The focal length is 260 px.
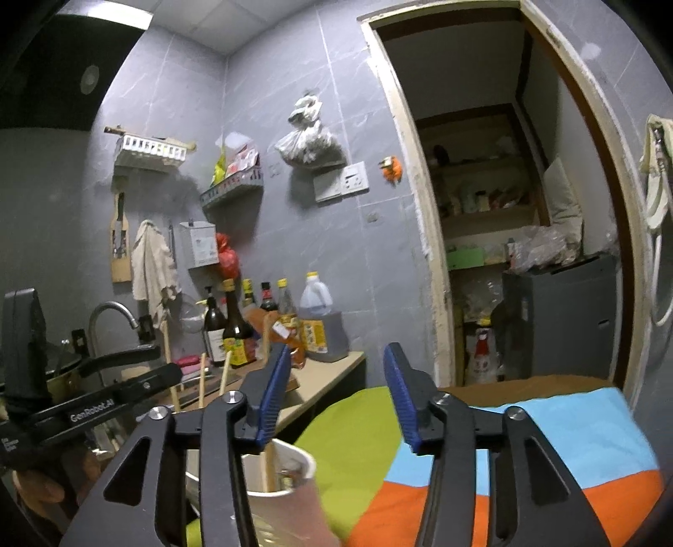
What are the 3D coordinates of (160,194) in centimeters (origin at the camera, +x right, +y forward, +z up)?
(-61.0, 72.1, 30.6)

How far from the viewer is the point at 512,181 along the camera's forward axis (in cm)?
147.7

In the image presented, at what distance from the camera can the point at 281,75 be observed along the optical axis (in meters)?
0.797

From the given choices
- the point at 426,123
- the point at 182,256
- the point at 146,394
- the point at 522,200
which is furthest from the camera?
the point at 426,123

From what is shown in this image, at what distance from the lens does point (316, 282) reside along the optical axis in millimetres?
721

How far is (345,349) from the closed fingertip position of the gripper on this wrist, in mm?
605

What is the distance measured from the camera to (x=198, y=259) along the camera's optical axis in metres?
0.789

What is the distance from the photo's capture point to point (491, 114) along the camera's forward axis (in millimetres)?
1412

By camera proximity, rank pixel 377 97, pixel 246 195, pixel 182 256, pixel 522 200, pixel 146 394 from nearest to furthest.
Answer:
pixel 146 394
pixel 377 97
pixel 182 256
pixel 246 195
pixel 522 200

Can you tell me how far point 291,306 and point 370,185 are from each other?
454 millimetres

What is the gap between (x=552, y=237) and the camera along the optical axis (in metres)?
0.810

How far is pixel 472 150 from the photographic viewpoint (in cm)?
159.7

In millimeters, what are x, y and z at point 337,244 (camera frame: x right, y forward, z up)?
(11, 753, 108)

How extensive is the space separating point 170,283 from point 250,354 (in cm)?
34.1

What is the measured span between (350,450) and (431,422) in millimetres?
289

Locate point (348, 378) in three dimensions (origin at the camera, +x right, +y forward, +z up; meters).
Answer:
(0.045, 0.776, -0.305)

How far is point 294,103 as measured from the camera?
78.1cm

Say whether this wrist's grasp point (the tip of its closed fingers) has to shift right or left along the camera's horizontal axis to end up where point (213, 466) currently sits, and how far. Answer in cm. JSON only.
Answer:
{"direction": "left", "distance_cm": 3.1}

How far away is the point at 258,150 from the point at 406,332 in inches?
32.51

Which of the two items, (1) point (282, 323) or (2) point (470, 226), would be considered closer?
(1) point (282, 323)

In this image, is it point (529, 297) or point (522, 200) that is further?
point (522, 200)

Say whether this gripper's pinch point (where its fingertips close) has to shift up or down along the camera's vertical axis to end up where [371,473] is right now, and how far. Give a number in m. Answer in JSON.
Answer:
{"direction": "down", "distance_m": 0.187}

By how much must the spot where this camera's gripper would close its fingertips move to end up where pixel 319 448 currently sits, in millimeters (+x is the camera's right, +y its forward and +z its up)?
(-22, 171, -193)

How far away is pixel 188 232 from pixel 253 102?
627 millimetres

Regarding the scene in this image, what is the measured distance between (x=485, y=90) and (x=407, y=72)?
0.659 m

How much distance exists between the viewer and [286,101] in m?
0.796
